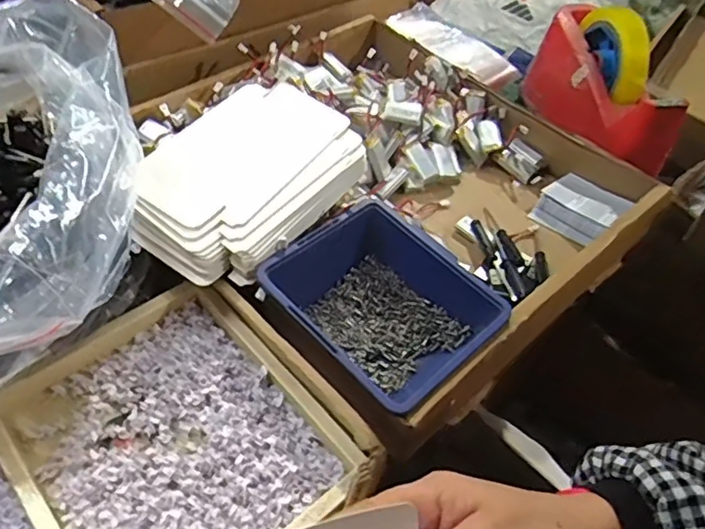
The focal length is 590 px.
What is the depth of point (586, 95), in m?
0.53
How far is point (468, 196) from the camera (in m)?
0.47
